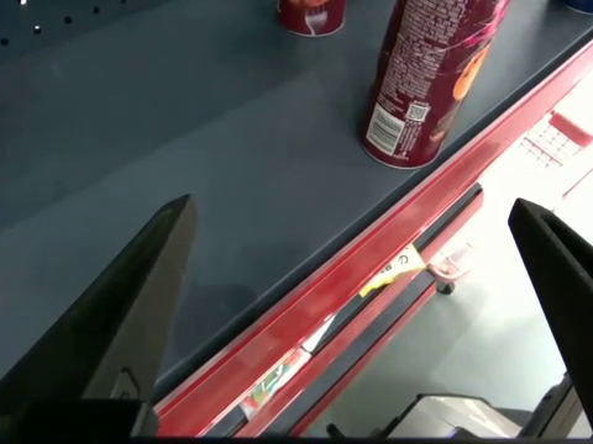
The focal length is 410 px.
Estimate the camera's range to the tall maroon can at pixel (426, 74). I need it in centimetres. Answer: 23.5
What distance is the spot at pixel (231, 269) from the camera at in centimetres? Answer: 24.1
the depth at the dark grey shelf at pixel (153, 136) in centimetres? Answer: 29.3
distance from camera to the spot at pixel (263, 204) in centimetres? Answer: 26.8
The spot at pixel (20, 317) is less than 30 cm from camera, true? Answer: Yes
